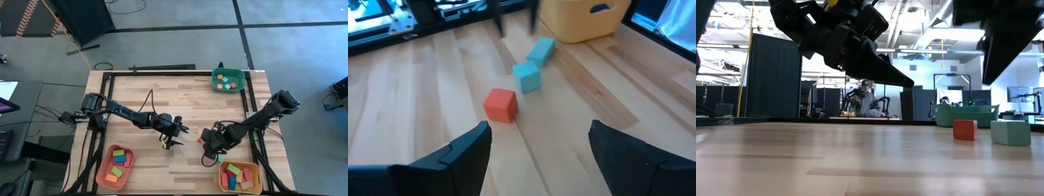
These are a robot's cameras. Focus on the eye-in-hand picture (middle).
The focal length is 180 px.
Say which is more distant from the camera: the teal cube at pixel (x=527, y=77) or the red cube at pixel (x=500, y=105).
the teal cube
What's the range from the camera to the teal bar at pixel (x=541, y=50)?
~28.9 centimetres
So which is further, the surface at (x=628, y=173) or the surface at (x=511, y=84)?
the surface at (x=511, y=84)
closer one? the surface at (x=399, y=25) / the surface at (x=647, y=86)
the surface at (x=647, y=86)
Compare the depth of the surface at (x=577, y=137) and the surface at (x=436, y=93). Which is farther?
the surface at (x=436, y=93)
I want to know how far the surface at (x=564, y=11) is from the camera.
~27.0 centimetres
